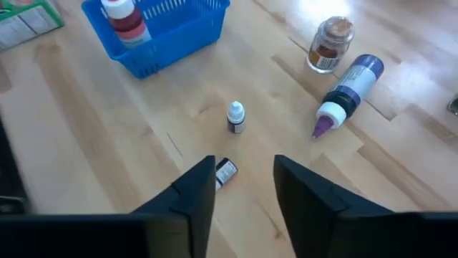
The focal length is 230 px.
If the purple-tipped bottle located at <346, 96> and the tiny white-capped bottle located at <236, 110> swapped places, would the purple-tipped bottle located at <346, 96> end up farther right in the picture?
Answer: No
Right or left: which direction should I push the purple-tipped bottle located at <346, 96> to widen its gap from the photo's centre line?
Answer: Right
